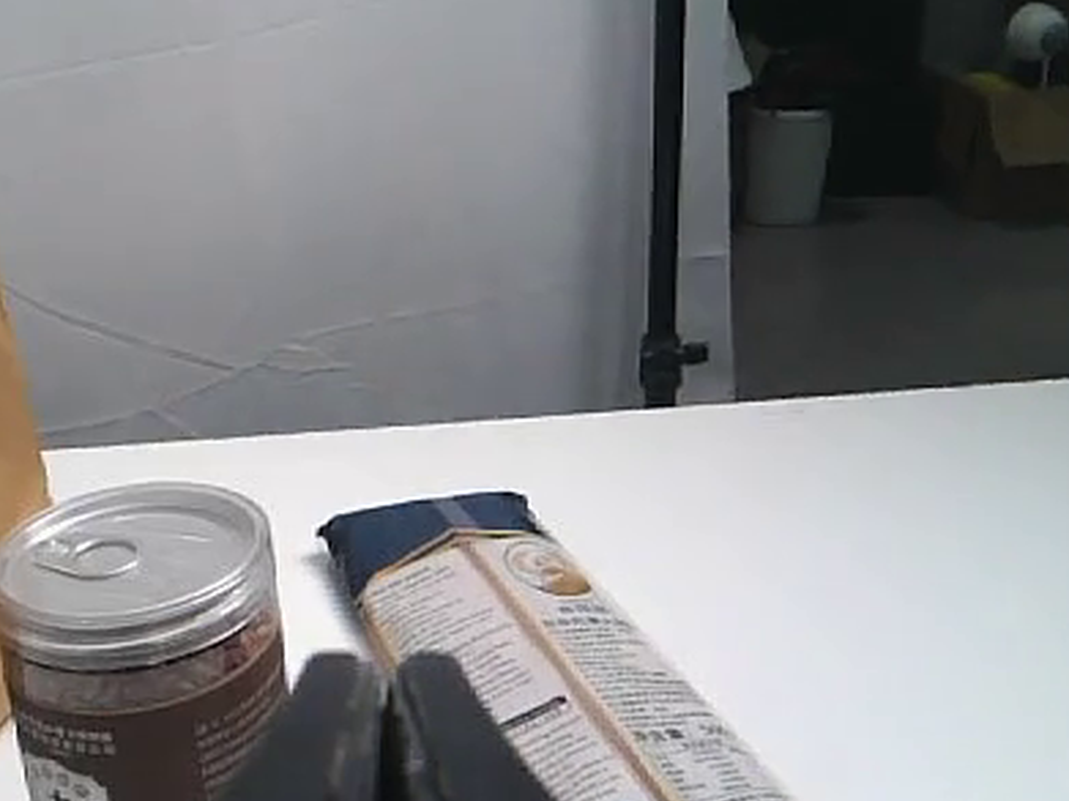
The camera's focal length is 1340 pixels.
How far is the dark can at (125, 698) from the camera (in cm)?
35.7
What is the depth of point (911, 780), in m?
0.45
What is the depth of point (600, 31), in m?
0.96
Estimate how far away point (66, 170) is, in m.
0.95
